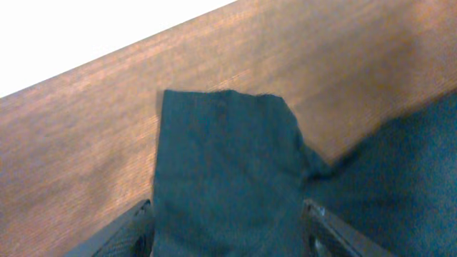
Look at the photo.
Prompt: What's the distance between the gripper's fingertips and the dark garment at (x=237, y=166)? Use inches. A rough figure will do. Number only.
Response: 5

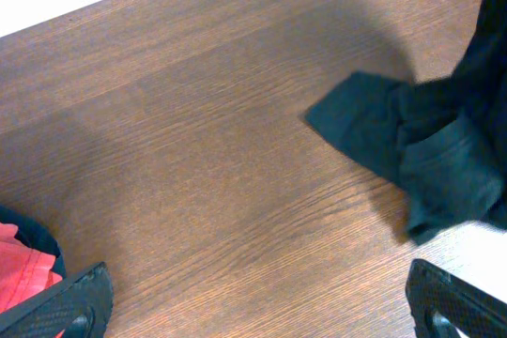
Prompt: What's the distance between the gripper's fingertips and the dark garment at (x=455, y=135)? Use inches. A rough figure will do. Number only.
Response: 12

